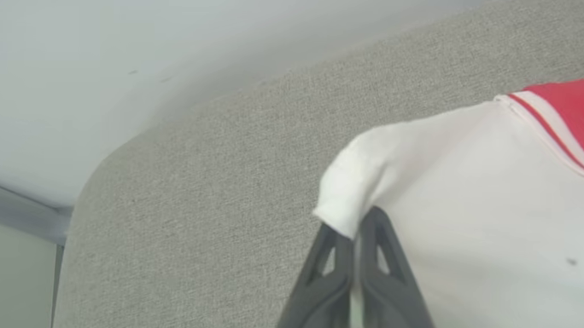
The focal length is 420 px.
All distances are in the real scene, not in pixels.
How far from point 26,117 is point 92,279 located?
42.1cm

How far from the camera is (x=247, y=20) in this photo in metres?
0.52

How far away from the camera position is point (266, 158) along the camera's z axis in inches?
12.54

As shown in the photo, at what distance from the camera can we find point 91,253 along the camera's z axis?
358 millimetres

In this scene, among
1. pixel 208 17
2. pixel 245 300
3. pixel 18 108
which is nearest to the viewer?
pixel 245 300

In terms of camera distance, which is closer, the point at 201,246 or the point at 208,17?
the point at 201,246

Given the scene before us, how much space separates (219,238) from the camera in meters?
0.30

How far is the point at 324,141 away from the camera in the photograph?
30.4 cm

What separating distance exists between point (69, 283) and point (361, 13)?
40.1cm

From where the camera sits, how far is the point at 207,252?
0.30m

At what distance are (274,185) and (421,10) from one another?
1.037 ft

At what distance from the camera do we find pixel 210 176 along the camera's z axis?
1.099 feet

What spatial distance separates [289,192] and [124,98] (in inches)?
17.42

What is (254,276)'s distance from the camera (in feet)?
0.89

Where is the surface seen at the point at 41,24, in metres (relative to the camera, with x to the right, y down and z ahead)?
(-0.287, -0.161, 0.541)

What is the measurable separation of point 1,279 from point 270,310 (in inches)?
22.83

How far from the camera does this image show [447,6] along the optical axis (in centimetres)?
47.6

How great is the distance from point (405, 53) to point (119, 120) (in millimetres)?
506

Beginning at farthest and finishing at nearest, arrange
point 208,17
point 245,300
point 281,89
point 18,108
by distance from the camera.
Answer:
point 18,108 → point 208,17 → point 281,89 → point 245,300

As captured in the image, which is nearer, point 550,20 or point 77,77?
point 550,20

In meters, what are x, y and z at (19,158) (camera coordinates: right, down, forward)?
(-0.420, -0.006, 0.721)

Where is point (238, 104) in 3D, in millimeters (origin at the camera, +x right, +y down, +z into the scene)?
(-44, -50, 372)

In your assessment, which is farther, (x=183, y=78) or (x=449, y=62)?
(x=183, y=78)
